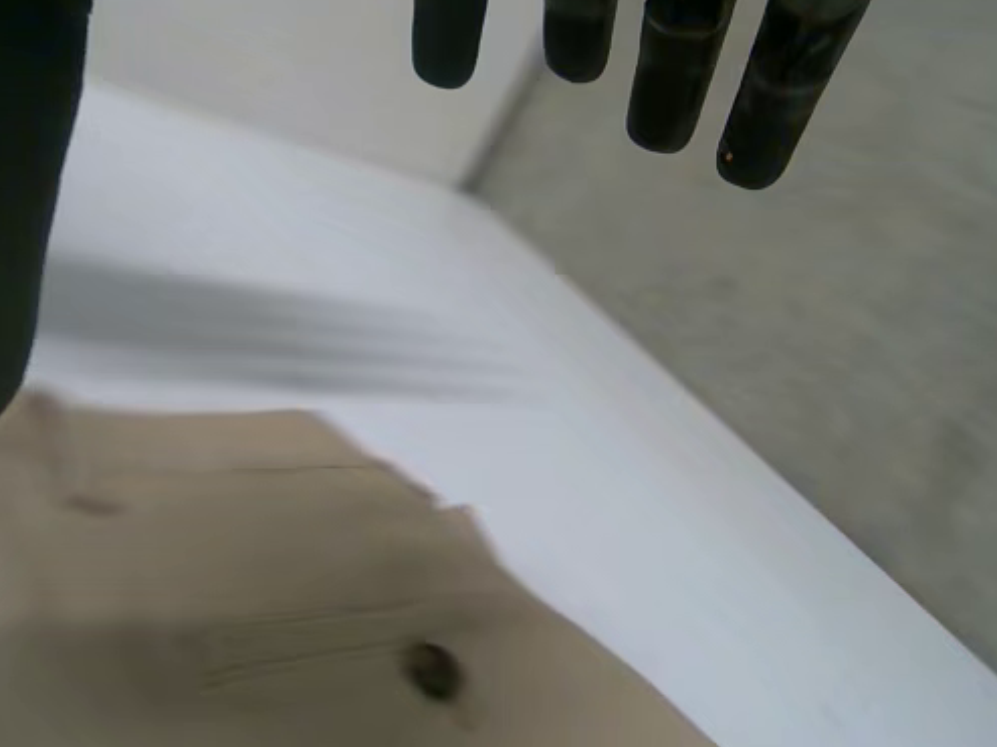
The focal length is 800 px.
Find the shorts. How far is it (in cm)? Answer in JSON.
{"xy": [184, 675], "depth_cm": 24.7}
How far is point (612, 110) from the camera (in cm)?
85.5
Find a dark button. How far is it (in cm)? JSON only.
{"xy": [428, 671], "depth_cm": 29.6}
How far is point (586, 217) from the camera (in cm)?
87.0
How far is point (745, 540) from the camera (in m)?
0.54
